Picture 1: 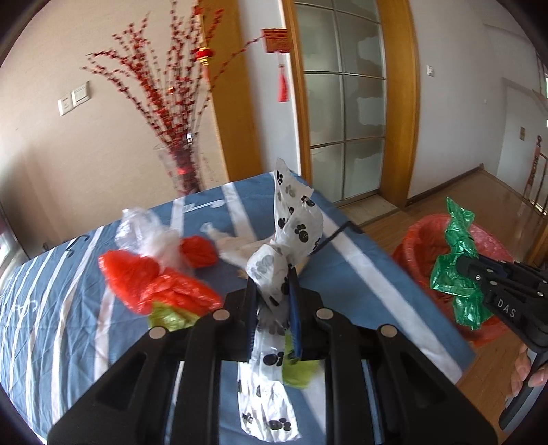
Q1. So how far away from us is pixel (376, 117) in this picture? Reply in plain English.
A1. Looks like 53.3 inches.

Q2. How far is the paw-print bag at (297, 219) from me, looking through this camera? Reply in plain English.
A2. Roughly 4.8 inches from the viewpoint.

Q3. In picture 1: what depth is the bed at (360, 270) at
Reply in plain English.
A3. The bed at (360, 270) sits about 10.4 inches away.

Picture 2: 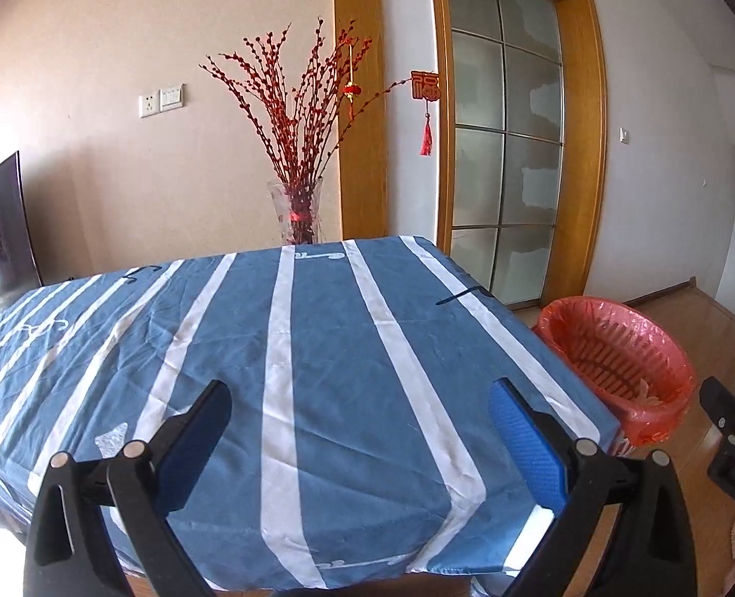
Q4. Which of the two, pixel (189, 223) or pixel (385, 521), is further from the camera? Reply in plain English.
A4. I think pixel (189, 223).

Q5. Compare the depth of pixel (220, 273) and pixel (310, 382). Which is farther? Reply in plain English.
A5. Farther: pixel (220, 273)

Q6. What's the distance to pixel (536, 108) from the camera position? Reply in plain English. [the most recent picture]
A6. 49.5 inches.

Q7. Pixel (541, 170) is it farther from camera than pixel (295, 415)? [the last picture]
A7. yes

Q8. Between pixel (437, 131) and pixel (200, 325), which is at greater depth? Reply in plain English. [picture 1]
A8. Pixel (437, 131) lies farther out.

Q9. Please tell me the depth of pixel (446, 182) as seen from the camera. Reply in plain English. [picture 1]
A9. Around 68.5 inches.

